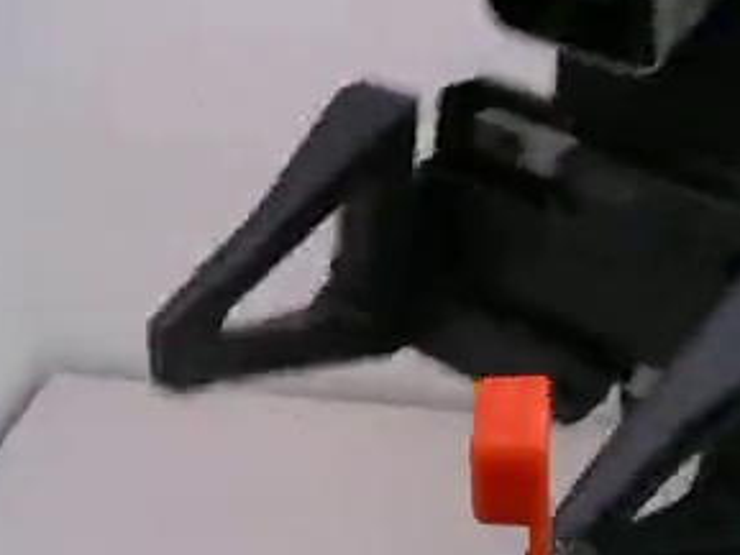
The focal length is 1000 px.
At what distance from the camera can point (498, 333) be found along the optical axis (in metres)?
0.232

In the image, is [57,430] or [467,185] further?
[57,430]

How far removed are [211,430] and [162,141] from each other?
285 mm

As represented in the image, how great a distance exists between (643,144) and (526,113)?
1.18 inches

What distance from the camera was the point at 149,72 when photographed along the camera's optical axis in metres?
0.939

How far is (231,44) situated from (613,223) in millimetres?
760

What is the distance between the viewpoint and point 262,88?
0.932m

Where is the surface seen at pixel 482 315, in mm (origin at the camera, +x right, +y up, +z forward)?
(27, -9, 236)

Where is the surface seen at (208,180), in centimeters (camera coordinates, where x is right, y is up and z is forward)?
(-14.9, 9.3, 98.4)

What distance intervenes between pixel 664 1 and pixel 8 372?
37.39 inches

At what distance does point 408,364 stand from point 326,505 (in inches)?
7.57

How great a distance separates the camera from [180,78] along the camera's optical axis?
0.938 metres

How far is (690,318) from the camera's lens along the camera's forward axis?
0.654ft

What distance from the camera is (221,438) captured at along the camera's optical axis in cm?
101.7

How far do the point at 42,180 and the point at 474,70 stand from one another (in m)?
0.424

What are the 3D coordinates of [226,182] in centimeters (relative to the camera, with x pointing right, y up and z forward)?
(-13.2, 9.1, 98.3)

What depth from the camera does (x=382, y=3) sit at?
2.892 ft

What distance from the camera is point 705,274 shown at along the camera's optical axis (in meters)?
0.191

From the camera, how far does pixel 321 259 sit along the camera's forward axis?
1.015 metres
